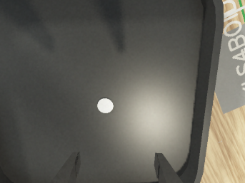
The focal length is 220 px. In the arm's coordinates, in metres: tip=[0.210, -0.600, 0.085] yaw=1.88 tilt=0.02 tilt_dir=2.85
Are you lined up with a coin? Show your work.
Coin: pixel (105, 105)
Going straight down, the gripper lands at: (117, 104)
Offset right in the picture ≈ -0.015 m
Offset up in the picture ≈ -0.001 m
Picture right, in the arm's axes = (cos(yaw), sin(yaw)) = (cos(1.88), sin(1.88)) = (-0.304, 0.953)
Picture up, in the arm's axes = (-sin(yaw), cos(yaw)) = (-0.953, -0.304)
Move = offset right × picture right + offset up × picture up = -0.015 × (-0.304, 0.953) + (-0.001) × (-0.953, -0.304) = (0.006, -0.014) m
Goal = tip + move = (0.210, -0.600) + (0.006, -0.014) = (0.216, -0.614) m
Length of the move = √(0.006² + (-0.014)²) = 0.015 m
Lined up (within 0.02 m)? 0.015 < 0.02, so yes
